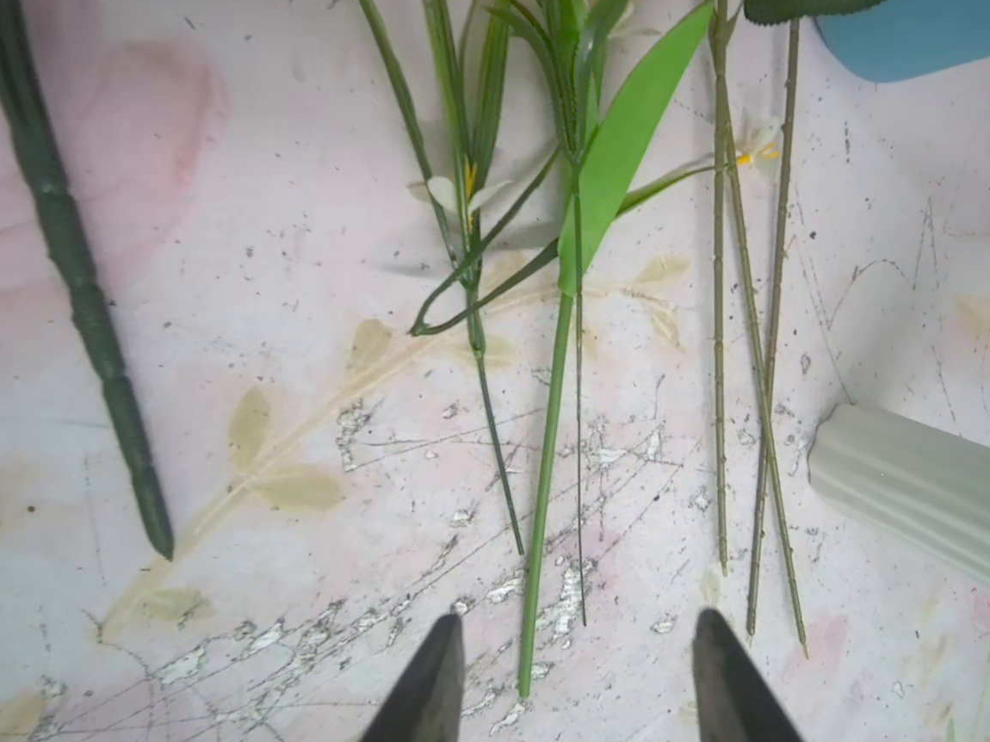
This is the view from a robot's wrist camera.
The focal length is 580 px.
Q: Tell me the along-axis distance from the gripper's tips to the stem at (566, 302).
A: 141 millimetres
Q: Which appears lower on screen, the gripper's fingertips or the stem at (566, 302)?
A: the gripper's fingertips
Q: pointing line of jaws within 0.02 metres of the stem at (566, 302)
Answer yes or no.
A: yes
